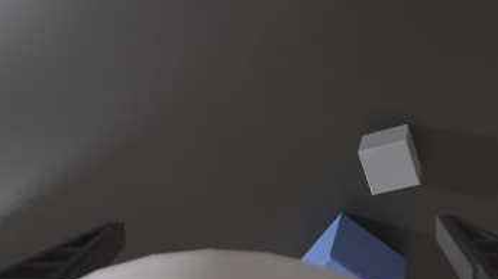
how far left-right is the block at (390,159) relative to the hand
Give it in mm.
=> 43 mm right
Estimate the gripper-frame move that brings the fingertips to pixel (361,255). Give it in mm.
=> 32 mm right, 50 mm down, 104 mm forward
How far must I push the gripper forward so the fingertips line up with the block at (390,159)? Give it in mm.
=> 96 mm
